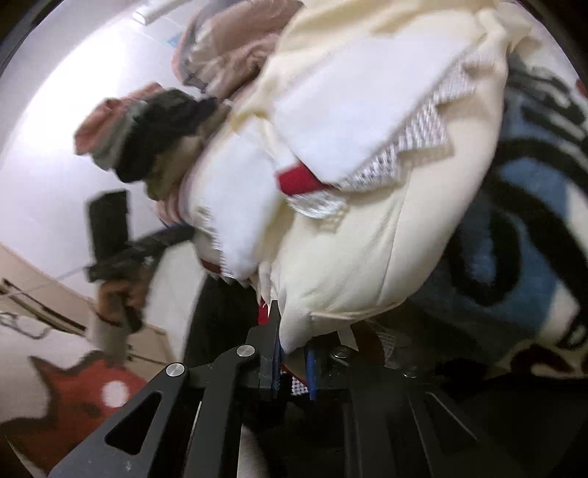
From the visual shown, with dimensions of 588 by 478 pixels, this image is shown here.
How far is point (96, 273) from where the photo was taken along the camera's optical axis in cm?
19.1

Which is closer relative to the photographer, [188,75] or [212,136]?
[212,136]

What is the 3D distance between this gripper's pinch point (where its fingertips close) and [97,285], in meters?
0.254

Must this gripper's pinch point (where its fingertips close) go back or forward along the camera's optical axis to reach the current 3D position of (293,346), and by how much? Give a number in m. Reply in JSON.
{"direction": "back", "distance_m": 0.048}

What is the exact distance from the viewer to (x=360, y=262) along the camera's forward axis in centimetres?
6.8

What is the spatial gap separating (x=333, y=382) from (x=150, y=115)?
486 mm

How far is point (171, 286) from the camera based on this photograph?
1.509 metres

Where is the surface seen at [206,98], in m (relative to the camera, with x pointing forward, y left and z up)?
(0.440, 0.205, 0.372)

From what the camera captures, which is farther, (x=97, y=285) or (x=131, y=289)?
(x=131, y=289)

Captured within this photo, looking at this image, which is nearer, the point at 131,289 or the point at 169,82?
the point at 131,289

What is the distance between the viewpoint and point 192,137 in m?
0.354

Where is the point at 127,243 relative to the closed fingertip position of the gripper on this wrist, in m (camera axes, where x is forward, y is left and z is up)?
(0.128, 0.227, 0.045)

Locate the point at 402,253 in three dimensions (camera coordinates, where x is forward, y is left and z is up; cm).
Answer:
(6.1, -3.4, -0.1)

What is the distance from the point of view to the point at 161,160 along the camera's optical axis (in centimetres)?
39.0

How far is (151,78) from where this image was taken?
1550mm

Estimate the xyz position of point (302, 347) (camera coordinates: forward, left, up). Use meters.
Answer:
(0.082, -0.005, -0.038)

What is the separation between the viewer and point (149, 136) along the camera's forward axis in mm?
334

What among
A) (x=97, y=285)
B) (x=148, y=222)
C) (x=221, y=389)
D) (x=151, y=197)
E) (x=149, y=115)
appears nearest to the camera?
(x=221, y=389)

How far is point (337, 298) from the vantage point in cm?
7.3

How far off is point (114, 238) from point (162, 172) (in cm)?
24.5

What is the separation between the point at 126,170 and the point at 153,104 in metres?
0.158

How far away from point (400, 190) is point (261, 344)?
0.241 ft

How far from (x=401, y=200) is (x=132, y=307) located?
0.328 meters

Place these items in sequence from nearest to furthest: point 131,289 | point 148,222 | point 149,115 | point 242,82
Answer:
1. point 131,289
2. point 149,115
3. point 242,82
4. point 148,222

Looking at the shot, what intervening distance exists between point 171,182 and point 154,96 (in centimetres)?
22.4

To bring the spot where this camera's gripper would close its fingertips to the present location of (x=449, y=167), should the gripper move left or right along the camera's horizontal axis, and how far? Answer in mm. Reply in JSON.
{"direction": "right", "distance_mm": 46}

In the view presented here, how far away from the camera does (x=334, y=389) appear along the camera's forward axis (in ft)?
0.197
